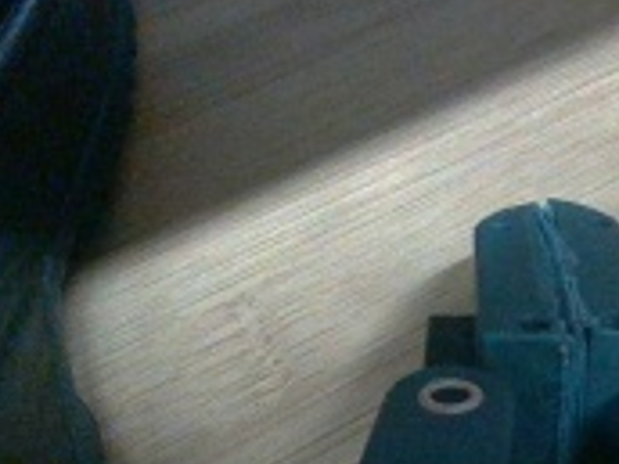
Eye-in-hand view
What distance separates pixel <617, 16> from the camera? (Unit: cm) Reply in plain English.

Looking through the camera, pixel <617, 16> is about 14.1 cm away.

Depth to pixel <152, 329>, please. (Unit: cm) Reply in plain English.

The camera is separated from pixel <152, 329> by 13.0 cm.

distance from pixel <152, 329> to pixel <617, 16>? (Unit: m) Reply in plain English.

Taking depth into account, pixel <152, 329> and pixel <617, 16> are 0.100 m apart.

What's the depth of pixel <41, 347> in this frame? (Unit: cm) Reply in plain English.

The distance between the lens and pixel <41, 347> is 12.1 cm.

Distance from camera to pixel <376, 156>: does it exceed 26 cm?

nope

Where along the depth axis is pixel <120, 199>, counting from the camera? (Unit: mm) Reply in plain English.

Pixel <120, 199> has a depth from the camera of 147 mm.

